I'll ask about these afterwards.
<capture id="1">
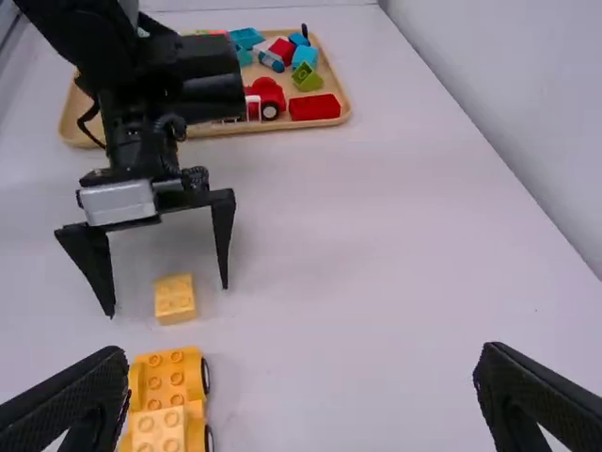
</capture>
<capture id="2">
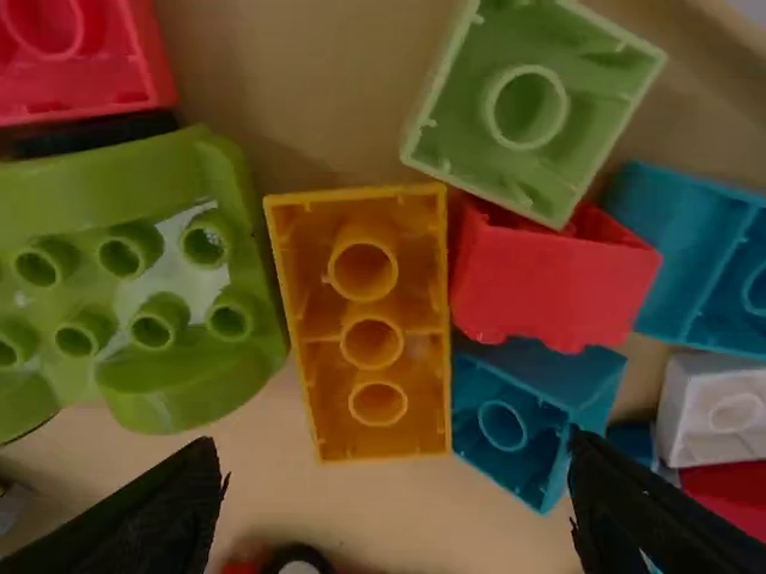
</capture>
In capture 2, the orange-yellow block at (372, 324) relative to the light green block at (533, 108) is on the left.
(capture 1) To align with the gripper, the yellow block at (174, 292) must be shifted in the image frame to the right.
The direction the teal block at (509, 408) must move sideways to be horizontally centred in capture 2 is left.
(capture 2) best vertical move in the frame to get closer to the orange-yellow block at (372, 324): up
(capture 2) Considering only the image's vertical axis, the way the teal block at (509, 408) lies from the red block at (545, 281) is down.
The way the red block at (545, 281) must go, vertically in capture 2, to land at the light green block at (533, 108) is up.
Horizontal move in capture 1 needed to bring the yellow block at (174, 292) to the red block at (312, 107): right.
